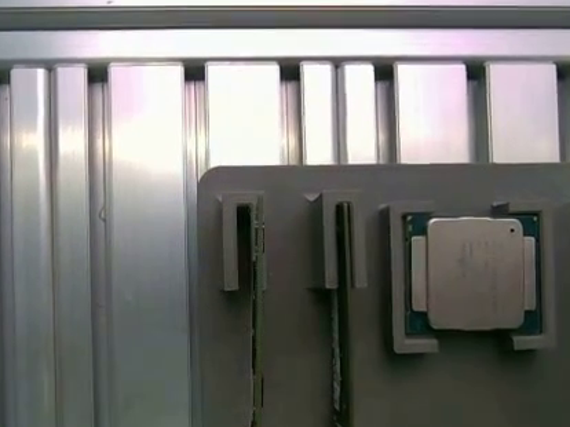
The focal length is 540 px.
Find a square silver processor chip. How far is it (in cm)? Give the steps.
Location: (474, 255)
Endpoints: (475, 218), (475, 329)
Apparent size = 329 − 218 = 111 px
Physical size ≈ 4.2 cm
Distance = focal length × physical size ÷ apparent size = 540 × 4.2 ÷ 111 = 20.4 cm
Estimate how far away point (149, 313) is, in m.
0.221
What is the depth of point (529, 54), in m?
0.231
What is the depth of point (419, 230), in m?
0.208
